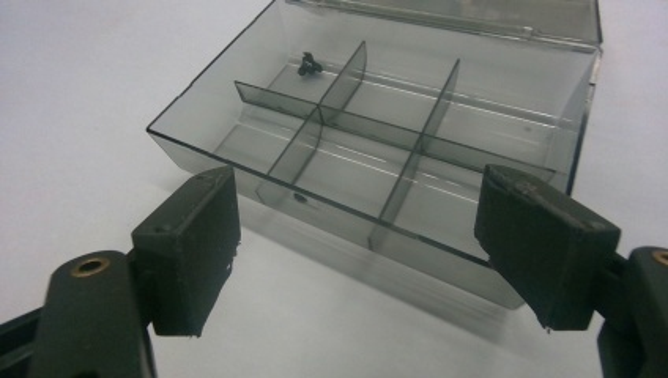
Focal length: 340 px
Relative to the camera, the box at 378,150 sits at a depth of 19.2 cm.
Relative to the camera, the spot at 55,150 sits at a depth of 23.4 cm.
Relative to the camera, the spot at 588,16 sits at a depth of 23.4 cm.
